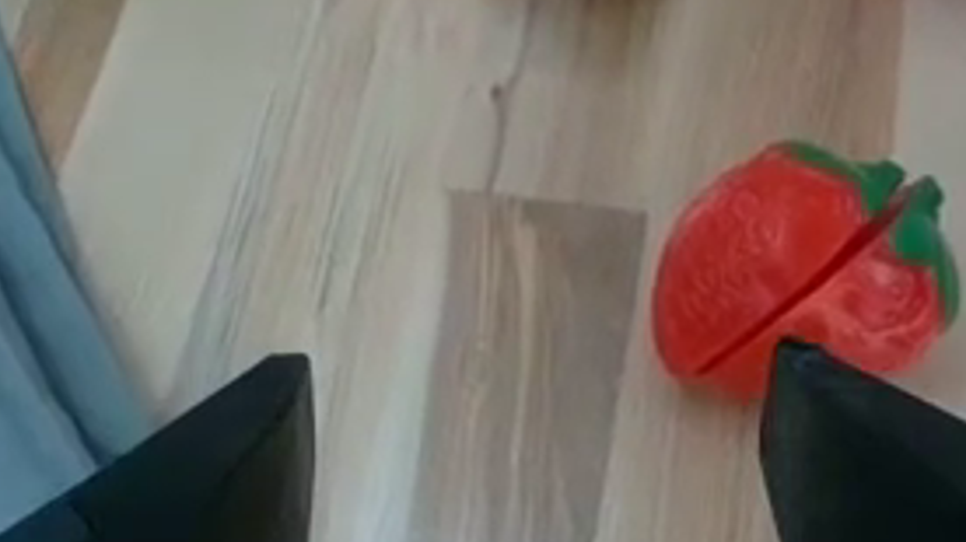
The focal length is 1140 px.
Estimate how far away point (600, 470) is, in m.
0.20
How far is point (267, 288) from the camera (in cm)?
23.4
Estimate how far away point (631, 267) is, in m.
0.22
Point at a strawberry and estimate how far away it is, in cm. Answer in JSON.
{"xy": [803, 260], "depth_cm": 17.2}
